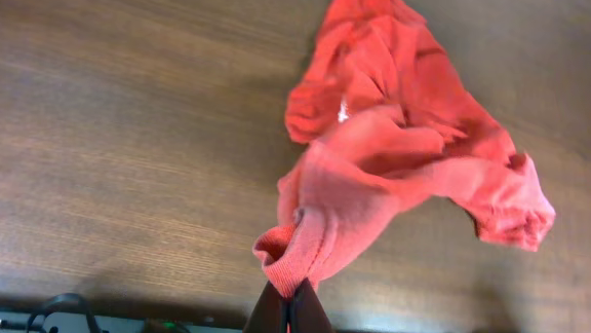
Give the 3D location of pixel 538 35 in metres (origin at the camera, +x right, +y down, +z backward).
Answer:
(0.439, -0.237, -0.606)

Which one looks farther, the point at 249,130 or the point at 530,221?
the point at 530,221

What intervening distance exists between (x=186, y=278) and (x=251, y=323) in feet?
1.000

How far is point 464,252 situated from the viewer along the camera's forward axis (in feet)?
1.501

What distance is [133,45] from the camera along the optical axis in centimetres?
37.1

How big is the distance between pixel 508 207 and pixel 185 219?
42.8 cm

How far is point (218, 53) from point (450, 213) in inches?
14.72

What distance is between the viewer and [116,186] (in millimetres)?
336

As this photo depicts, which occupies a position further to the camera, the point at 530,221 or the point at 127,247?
the point at 530,221

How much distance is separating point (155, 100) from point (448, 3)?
48.4 cm

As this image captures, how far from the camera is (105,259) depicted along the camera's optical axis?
0.319 m

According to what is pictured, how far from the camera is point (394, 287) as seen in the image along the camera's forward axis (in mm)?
413

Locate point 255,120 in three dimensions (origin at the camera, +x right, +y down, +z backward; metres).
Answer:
(-0.047, -0.054, -0.400)

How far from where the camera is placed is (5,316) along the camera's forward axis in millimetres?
272

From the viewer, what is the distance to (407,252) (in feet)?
1.408

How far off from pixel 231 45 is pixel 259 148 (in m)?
0.132

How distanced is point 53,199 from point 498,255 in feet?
1.829

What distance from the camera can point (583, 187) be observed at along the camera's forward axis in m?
0.564

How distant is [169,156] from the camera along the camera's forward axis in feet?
1.178

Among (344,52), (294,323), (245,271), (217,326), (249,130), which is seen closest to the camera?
(294,323)

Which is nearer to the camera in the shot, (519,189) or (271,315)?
(271,315)

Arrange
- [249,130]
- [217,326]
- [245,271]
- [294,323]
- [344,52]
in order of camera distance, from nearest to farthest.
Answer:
[294,323]
[217,326]
[245,271]
[249,130]
[344,52]

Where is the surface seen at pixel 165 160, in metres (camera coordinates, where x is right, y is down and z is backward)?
(-0.140, -0.006, -0.357)
